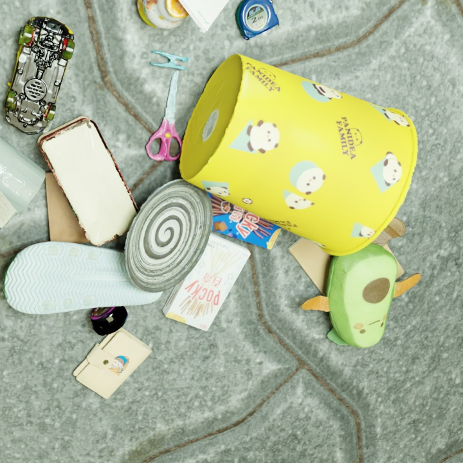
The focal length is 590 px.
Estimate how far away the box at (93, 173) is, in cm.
82.4
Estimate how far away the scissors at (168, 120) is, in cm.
86.9
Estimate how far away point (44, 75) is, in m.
0.765
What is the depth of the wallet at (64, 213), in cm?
87.9
